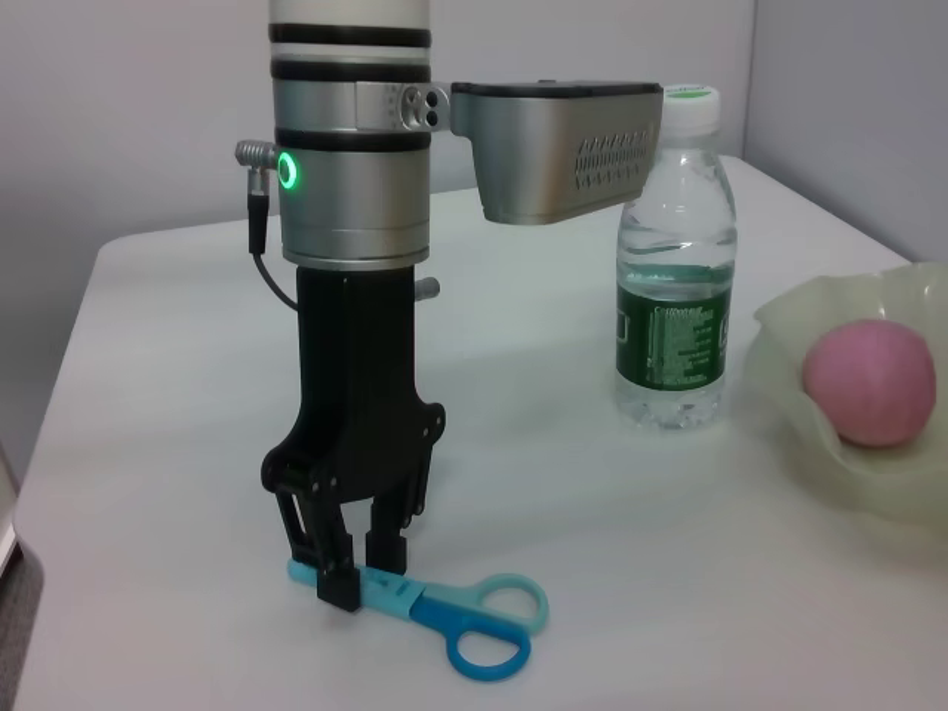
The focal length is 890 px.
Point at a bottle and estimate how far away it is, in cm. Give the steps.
Position in the image: (676, 289)
Edge pixels: (674, 429), (679, 88)
Apparent size = sqrt((679 - 674)^2 + (429 - 88)^2) = 341 px
True size ≈ 18.0 cm
Distance = focal length * true size / apparent size = 890 * 18.0 / 341 = 47.0 cm
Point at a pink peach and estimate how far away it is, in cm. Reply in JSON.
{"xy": [876, 387], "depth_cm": 44.8}
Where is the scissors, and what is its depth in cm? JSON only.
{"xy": [451, 612], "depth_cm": 38.9}
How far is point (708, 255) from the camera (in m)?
0.45
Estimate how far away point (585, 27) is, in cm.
82.1
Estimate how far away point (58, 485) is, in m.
0.49
